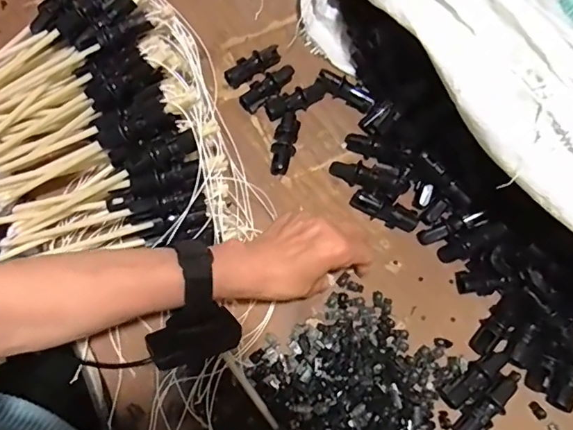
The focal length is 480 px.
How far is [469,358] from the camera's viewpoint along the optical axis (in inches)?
17.88

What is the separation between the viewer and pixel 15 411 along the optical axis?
385 millimetres

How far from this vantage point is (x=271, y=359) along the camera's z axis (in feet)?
1.425

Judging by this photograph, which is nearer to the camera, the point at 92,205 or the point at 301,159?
the point at 92,205

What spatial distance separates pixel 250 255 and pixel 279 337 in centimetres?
9.9

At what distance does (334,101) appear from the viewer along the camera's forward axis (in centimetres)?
53.4

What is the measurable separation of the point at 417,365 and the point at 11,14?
569mm

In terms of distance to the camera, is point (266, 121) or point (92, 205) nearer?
point (92, 205)

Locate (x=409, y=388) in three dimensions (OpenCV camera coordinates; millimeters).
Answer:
(108, 154, 438)

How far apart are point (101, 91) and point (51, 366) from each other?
0.286 m

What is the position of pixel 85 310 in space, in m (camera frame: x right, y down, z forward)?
(-0.136, 0.065, 0.322)

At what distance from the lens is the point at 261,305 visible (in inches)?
17.84

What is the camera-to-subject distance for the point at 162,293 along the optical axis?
1.139 ft

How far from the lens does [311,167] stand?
1.674 ft

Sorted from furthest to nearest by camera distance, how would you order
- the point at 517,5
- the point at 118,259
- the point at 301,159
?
1. the point at 301,159
2. the point at 517,5
3. the point at 118,259

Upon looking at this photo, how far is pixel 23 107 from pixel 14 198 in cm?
8.8

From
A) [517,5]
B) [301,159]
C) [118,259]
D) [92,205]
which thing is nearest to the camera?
[118,259]

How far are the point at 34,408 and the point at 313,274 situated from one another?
25.9 centimetres

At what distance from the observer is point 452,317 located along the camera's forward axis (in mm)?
473

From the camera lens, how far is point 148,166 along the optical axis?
39.8 cm

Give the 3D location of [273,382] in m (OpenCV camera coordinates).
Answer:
(-0.012, 0.146, 0.425)

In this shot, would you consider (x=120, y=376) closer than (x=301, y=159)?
Yes

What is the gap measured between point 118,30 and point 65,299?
229 mm
